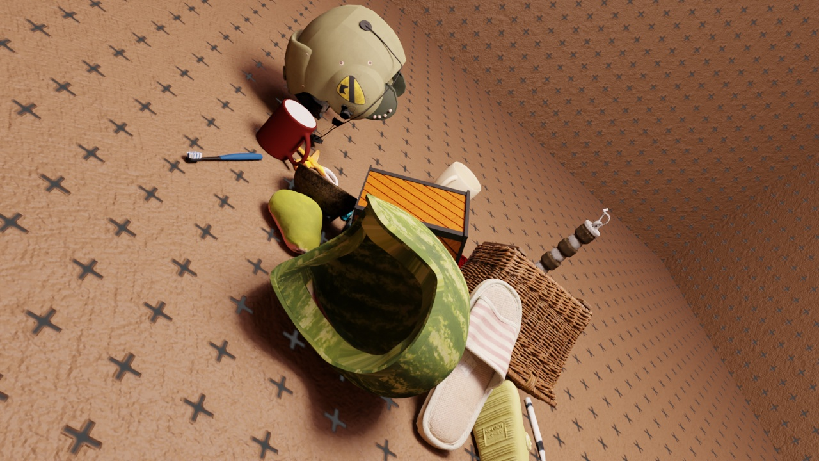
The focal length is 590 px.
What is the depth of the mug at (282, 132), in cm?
104.3
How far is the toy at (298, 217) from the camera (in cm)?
90.9
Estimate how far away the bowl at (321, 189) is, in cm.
99.7
